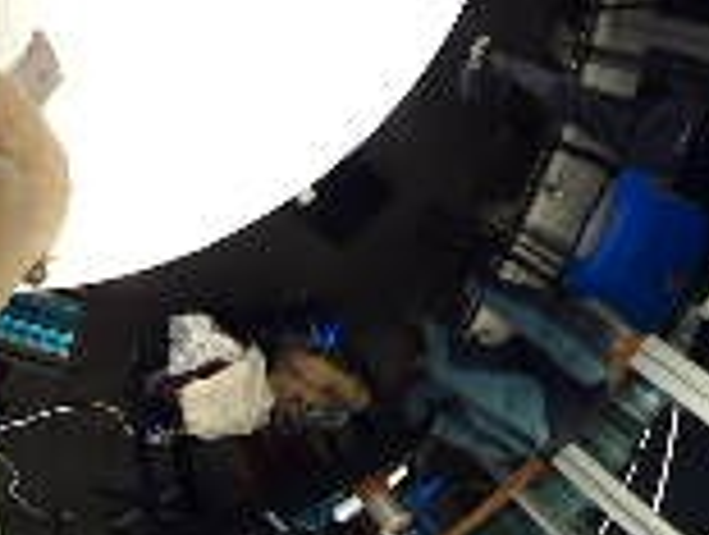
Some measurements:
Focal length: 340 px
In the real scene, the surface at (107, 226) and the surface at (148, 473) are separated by 91.8 cm, point to point.
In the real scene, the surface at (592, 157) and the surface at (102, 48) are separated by 157.8 cm, point to point.
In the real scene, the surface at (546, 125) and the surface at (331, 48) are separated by 189.1 cm, point to point.
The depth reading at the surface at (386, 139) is 130.5 cm.
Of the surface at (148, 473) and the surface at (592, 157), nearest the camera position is the surface at (148, 473).
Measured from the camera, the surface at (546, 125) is 172.1 cm away.
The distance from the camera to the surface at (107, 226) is 31.1 cm.
